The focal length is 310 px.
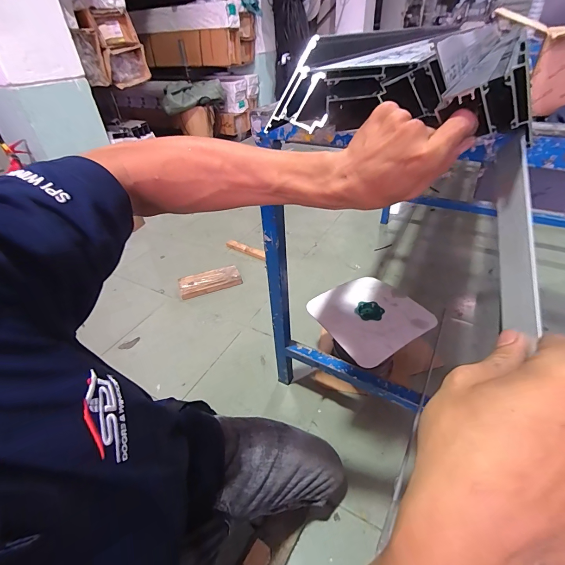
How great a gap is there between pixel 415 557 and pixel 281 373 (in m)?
0.875

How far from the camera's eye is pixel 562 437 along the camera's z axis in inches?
5.56

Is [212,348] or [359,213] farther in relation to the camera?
[359,213]

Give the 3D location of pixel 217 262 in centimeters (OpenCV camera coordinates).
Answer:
(-34.6, -10.8, 167.9)

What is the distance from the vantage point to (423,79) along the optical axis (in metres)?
0.320

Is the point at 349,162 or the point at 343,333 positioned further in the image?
the point at 343,333

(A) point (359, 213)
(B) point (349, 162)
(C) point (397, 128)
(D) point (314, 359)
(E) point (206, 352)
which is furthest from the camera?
(A) point (359, 213)

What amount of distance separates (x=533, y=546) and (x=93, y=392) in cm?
27.0

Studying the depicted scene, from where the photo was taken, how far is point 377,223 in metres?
1.837

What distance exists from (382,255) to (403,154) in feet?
4.699

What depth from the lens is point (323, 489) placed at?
27.57 inches

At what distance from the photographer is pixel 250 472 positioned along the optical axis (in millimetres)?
570

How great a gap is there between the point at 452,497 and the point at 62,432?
0.225m

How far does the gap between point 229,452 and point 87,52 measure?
268.7cm

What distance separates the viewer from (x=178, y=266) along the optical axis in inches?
65.56

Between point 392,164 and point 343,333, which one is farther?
point 343,333

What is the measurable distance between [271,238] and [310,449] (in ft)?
1.597

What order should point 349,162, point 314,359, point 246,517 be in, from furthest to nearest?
point 314,359
point 246,517
point 349,162

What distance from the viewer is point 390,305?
1.008 metres

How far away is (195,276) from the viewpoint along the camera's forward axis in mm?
1499

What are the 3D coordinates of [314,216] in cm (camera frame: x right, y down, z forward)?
(19.7, -40.7, 194.9)

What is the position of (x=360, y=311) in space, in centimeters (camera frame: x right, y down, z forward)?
(24.7, 9.2, 100.0)

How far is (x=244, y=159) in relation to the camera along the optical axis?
12.67 inches
